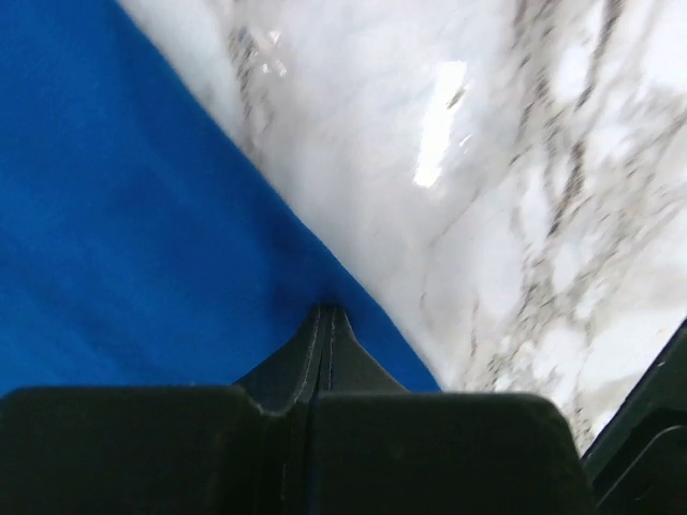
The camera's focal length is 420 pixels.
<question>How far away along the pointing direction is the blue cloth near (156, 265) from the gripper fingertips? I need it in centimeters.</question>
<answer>0.8 centimeters along the approach axis.</answer>
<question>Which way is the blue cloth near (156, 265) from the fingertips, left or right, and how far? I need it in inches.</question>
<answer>About 2.3 inches left.</answer>
